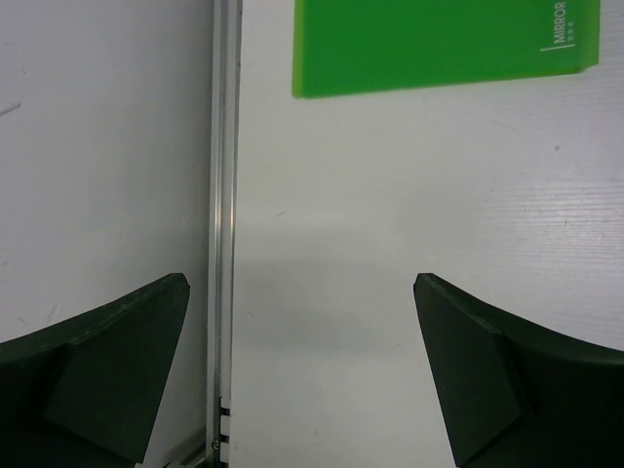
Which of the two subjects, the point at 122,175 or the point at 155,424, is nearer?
the point at 122,175

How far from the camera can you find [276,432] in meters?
0.371

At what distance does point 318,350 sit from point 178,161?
274 millimetres

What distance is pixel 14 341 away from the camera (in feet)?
0.272

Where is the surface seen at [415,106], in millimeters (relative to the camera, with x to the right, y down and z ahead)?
(87, -114, 327)

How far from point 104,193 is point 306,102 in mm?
212

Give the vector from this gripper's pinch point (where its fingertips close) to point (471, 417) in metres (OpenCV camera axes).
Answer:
(0.047, 0.030, -0.051)

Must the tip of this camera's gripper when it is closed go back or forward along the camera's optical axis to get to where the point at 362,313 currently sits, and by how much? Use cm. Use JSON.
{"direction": "forward", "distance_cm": 19.3}

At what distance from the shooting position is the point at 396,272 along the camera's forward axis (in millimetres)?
332

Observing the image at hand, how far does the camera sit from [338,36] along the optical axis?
34.9 cm

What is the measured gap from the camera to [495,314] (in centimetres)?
9.8

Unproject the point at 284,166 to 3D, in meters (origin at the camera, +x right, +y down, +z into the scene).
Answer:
(-0.029, -0.070, 0.368)

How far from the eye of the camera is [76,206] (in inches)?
13.30

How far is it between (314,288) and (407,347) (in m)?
0.098

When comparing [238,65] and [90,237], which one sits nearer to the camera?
[90,237]

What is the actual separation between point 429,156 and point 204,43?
1.122ft

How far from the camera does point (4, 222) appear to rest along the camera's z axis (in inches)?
11.19

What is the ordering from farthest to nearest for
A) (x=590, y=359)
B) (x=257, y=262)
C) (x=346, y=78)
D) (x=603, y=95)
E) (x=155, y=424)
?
(x=155, y=424)
(x=257, y=262)
(x=346, y=78)
(x=603, y=95)
(x=590, y=359)

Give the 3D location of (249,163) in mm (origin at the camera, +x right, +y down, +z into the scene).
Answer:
(-66, -76, 381)

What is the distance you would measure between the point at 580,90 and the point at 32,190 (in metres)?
0.435

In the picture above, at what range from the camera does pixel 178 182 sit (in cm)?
45.4

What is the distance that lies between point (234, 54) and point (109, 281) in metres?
0.265

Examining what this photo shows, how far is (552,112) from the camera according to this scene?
292mm

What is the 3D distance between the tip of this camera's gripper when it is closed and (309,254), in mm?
210

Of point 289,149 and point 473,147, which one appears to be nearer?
point 473,147

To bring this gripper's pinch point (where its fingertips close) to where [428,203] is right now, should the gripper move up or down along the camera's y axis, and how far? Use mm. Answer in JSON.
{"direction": "up", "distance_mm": 47}

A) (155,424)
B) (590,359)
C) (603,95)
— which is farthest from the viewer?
(155,424)
